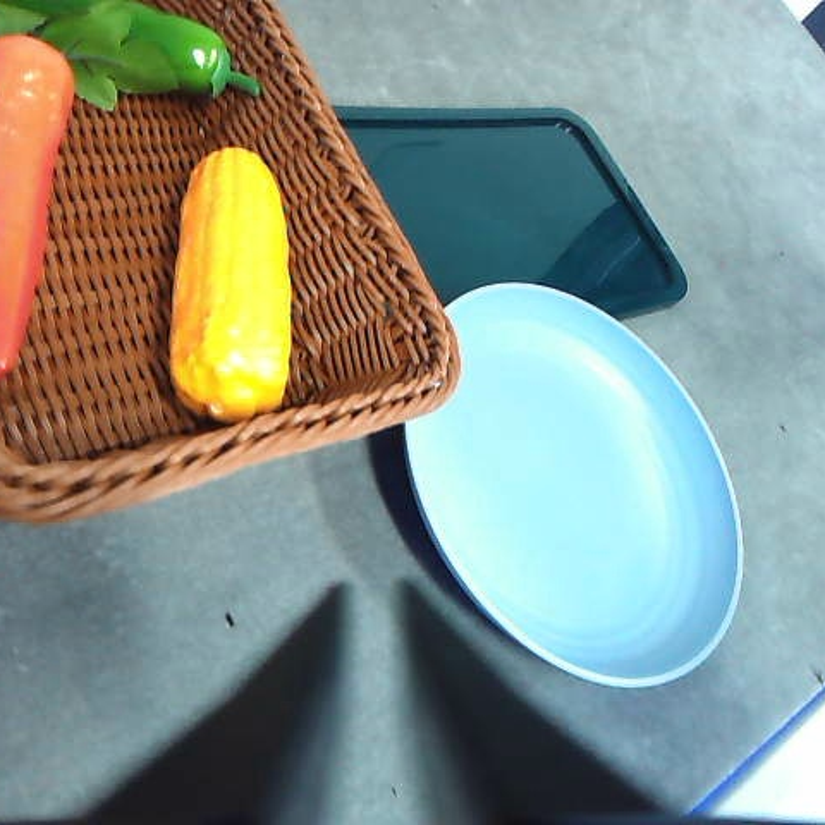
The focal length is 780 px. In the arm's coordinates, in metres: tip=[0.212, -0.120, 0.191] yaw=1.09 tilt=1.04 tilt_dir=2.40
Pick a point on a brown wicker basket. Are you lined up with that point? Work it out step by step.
Brown wicker basket: pixel (85, 433)
Spot straight below the gripper: (165, 794)
Error right in the image ≈ -0.051 m
Error up in the image ≈ 0.111 m
Image right, in the arm's axes = (cos(yaw), sin(yaw)) = (cos(1.09), sin(1.09)) = (0.462, 0.887)
Image up, in the arm's axes = (-sin(yaw), cos(yaw)) = (-0.887, 0.462)
Move = error right × image right + error up × image up = -0.051 × (0.462, 0.887) + 0.111 × (-0.887, 0.462) = (-0.122, 0.006) m
New position = tip + move = (0.212, -0.120) + (-0.122, 0.006) = (0.090, -0.114) m
Distance to move = √((-0.122)² + 0.006²) = 0.122 m
Lined up (within 0.02 m)? 0.122 ≥ 0.02, so no
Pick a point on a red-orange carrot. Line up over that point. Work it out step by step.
Red-orange carrot: pixel (21, 85)
Spot straight below the gripper: (165, 794)
Error right in the image ≈ -0.102 m
Error up in the image ≈ 0.222 m
Image right, in the arm's axes = (cos(yaw), sin(yaw)) = (cos(1.09), sin(1.09)) = (0.462, 0.887)
Image up, in the arm's axes = (-sin(yaw), cos(yaw)) = (-0.887, 0.462)
Move = error right × image right + error up × image up = -0.102 × (0.462, 0.887) + 0.222 × (-0.887, 0.462) = (-0.244, 0.012) m
New position = tip + move = (0.212, -0.120) + (-0.244, 0.012) = (-0.032, -0.108) m
Distance to move = √((-0.244)² + 0.012²) = 0.244 m
Already lined up (within 0.02 m)? 0.244 ≥ 0.02, so no
